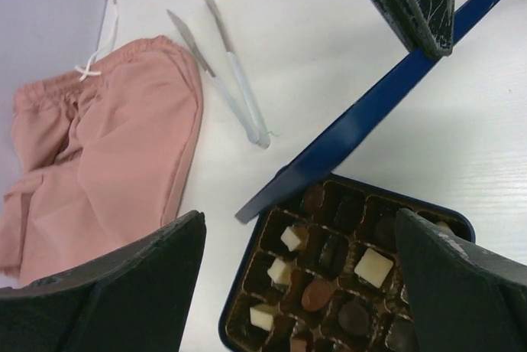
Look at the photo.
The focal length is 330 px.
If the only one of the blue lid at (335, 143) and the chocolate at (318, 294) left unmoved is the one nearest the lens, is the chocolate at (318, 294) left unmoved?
No
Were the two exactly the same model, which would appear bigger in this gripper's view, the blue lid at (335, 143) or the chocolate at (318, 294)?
The blue lid
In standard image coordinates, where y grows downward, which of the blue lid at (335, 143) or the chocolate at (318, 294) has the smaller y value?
The blue lid
